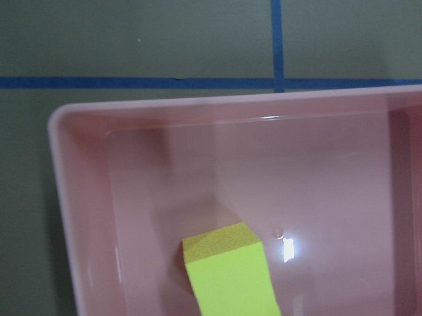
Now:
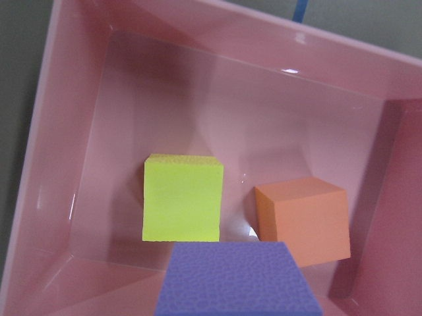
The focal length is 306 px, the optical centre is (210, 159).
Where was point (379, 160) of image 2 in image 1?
[402, 168]
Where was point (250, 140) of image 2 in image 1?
[273, 192]
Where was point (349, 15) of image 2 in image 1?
[328, 42]
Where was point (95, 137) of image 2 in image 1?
[123, 242]
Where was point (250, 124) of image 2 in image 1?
[267, 178]
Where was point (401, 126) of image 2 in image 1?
[412, 128]
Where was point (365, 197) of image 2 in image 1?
[400, 208]
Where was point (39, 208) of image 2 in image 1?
out of view
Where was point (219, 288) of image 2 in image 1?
out of view
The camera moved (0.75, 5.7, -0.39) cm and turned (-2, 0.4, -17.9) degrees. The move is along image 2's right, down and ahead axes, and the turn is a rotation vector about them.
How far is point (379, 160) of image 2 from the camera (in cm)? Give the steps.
Same point in image 1: (402, 168)
Lens distortion: small
Corrected for the turn = (402, 168) rotated by (2, -0.4, 17.9) degrees = (388, 215)
Shift in y = 215 - 160 = 55 px
Pixels from centre = 215 - 159 = 56 px
Depth = (focal length * move down - pixels from centre * move ahead) / shift = (306 * 5.7 - 56 * (-0.39)) / 55 = (1744.2 - (-21.84)) / 55 = 1766.04 / 55 = 32.1 cm
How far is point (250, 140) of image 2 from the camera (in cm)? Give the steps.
Same point in image 1: (273, 192)
Lens distortion: small
Corrected for the turn = (273, 192) rotated by (2, -0.4, 17.9) degrees = (259, 199)
Shift in y = 199 - 140 = 59 px
Pixels from centre = 199 - 159 = 40 px
Depth = (focal length * move down - pixels from centre * move ahead) / shift = (306 * 5.7 - 40 * (-0.39)) / 59 = (1744.2 - (-15.6)) / 59 = 1759.8 / 59 = 29.8 cm
